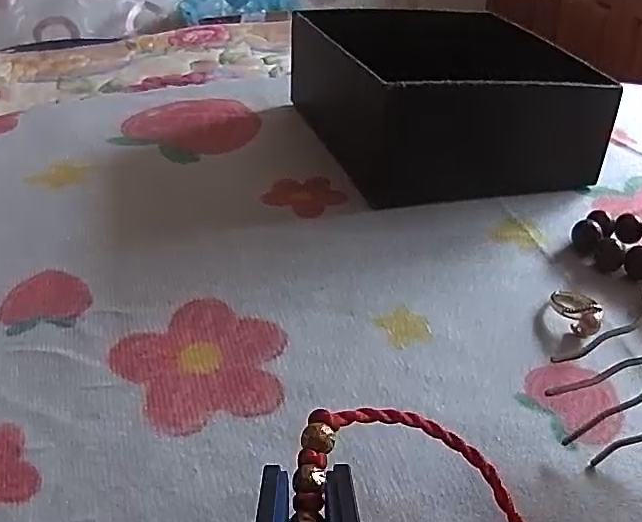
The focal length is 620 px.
The point at (x=131, y=184) lies at roughly 27.3 cm from the camera.
The estimated depth of the point at (x=497, y=180) from the camera is 27.0 cm.
The distance from the camera to the point at (x=150, y=294) is 21.0 cm.
